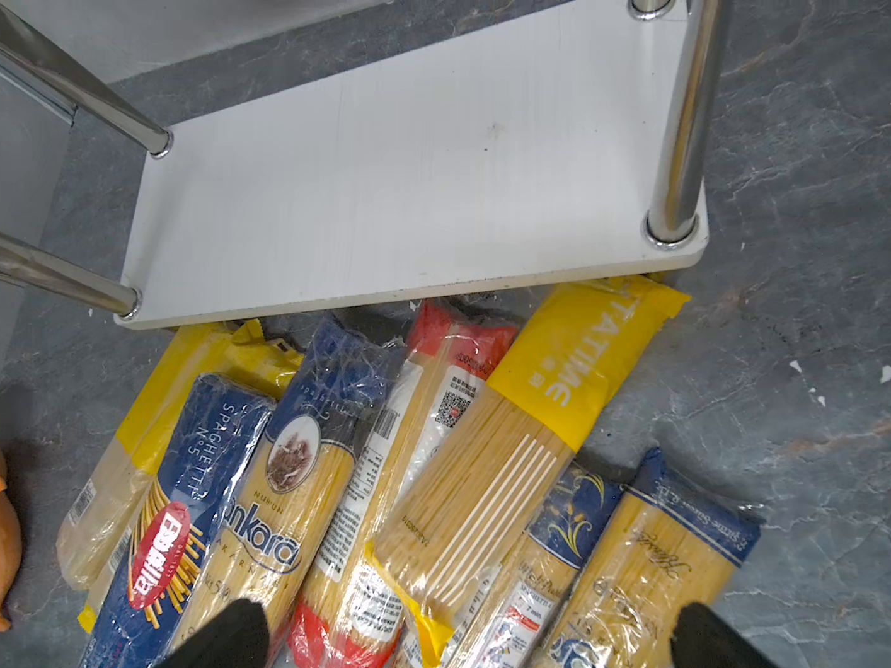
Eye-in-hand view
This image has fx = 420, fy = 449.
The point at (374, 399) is 42 millimetres above the floor.
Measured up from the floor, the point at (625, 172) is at 65 millimetres.
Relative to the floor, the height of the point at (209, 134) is 66 millimetres.
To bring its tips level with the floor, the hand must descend 223 millimetres.
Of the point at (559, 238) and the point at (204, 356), the point at (204, 356) is lower.
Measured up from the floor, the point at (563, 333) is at 38 millimetres.
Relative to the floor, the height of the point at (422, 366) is 33 millimetres.
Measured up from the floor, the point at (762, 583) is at 0 millimetres.
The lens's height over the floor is 320 millimetres.
